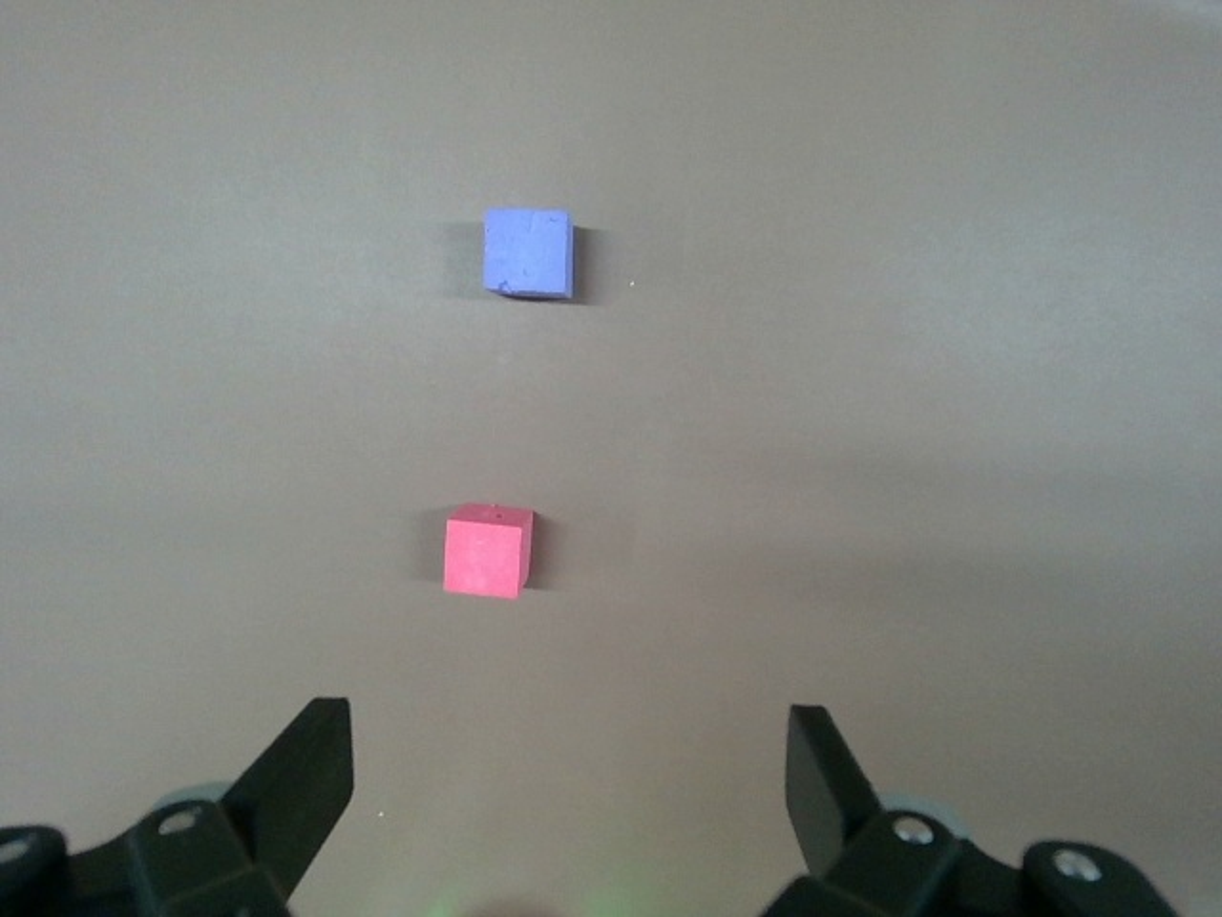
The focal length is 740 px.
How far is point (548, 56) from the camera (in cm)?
57.5
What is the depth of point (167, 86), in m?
0.586
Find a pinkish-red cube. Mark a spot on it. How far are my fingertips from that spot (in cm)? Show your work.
Where the fingertips would meet: pixel (570, 746), depth ≈ 16.4 cm
Pinkish-red cube: pixel (485, 533), depth ≈ 57.7 cm
Forward = object depth - fingertip depth = 57.7 - 16.4 = 41.3 cm
Right of the fingertips ≈ -9.2 cm
Down from the fingertips ≈ -1.0 cm
Total distance = sqrt(forward^2 + right^2 + down^2) = sqrt(41.3^2 + (-9.2)^2 + (-1.0)^2) = 42.3 cm
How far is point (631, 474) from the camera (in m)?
0.626
